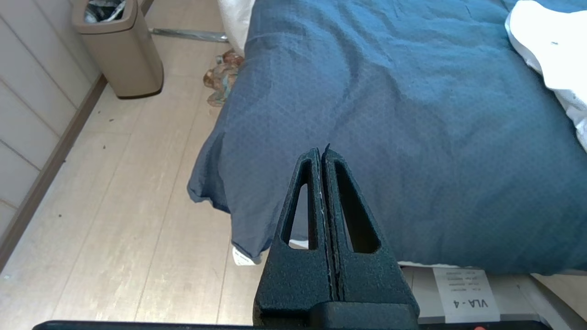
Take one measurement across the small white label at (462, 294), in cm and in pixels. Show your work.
Physical span ≈ 9.7 cm
Endpoints: (439, 295), (492, 294)
Span in the image = sqrt((492 - 439)^2 + (295 - 294)^2) = 53 px
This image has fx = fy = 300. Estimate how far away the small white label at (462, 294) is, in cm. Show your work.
Depth = focal length * physical span / span in the image = 300 * 9.7 / 53 = 54.9 cm
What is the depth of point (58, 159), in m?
0.971
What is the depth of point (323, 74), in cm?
34.7
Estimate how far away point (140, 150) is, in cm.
101.3
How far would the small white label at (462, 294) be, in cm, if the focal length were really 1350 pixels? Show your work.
Depth = focal length * physical span / span in the image = 1350 * 9.7 / 53 = 247.1 cm
